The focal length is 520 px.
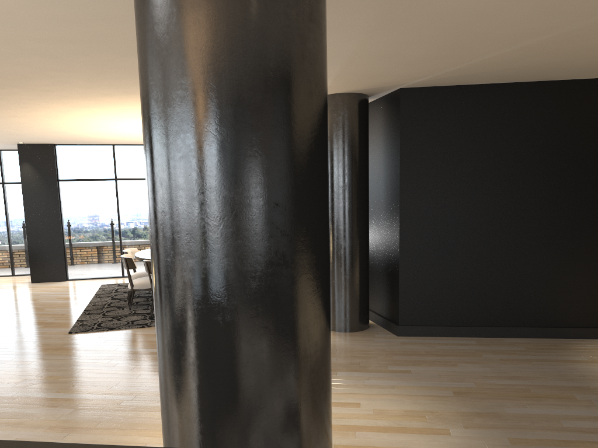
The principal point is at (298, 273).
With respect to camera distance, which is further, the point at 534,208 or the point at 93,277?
the point at 93,277

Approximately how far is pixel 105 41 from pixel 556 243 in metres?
4.72

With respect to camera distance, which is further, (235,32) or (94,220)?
(94,220)

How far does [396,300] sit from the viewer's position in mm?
5907

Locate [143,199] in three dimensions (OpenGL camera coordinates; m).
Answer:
(-3.24, 1.53, -10.74)

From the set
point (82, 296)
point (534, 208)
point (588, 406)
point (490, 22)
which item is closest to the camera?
point (490, 22)

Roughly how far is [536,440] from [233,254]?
2514 mm

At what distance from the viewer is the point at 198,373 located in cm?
212

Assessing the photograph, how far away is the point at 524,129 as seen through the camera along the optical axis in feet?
17.7

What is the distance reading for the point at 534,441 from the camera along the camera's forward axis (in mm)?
3357

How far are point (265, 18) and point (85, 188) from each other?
9460mm

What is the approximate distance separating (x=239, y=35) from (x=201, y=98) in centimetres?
28

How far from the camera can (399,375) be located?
4617 mm

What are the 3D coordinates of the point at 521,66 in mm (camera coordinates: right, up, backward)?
(2024, 1884, -4683)

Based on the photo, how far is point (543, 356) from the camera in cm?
506

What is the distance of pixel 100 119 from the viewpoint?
7186mm

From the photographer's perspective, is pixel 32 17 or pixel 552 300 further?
pixel 552 300

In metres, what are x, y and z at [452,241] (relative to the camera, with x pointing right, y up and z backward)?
(1.69, 0.35, -5.67)

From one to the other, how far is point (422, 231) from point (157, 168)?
4.14m

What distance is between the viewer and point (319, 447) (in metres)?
2.47

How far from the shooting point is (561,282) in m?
5.58

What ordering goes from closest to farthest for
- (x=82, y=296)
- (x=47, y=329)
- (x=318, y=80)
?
(x=318, y=80)
(x=47, y=329)
(x=82, y=296)

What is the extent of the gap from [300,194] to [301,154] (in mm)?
167
